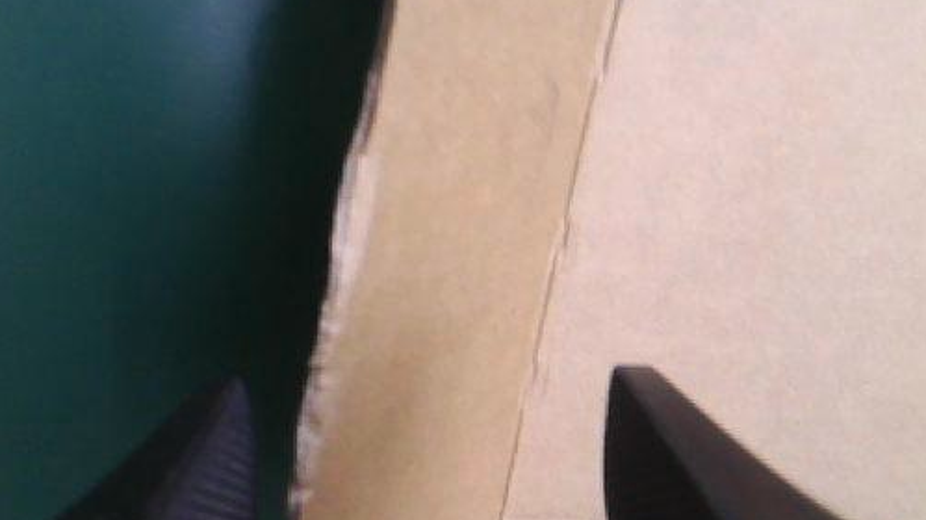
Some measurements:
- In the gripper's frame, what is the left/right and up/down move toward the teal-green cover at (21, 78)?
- Left by 7.7cm, up by 3.1cm
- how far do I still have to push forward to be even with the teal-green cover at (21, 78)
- Approx. 7.2cm
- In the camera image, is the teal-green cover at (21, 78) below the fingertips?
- No
